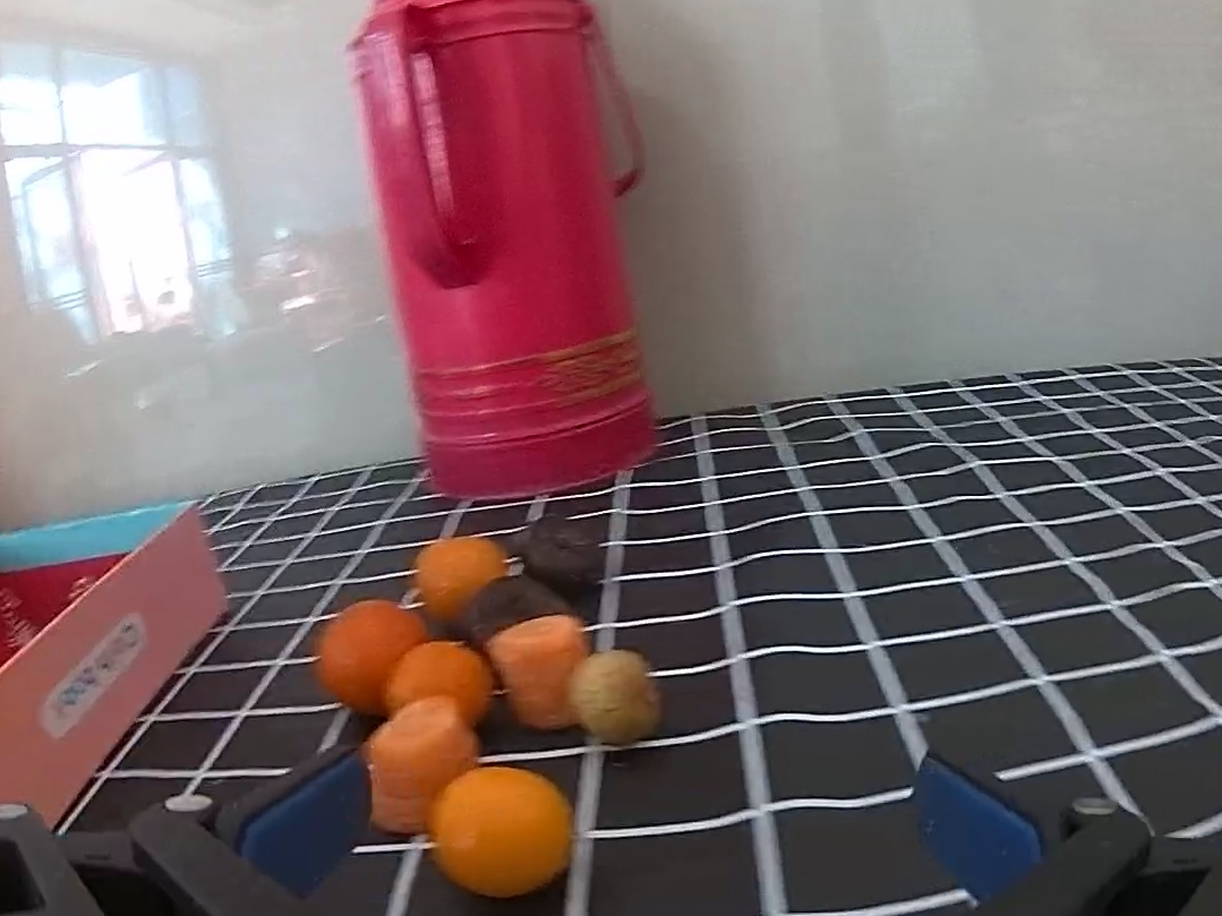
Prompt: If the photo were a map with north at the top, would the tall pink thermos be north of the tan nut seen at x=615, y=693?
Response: yes

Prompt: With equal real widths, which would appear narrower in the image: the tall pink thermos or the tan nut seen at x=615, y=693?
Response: the tall pink thermos

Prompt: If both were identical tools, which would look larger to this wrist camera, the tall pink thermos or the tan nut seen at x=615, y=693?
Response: the tan nut

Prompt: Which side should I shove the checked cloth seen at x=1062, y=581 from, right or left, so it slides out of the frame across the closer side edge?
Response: left

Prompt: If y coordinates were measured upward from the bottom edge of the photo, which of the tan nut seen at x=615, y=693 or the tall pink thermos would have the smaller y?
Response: the tan nut

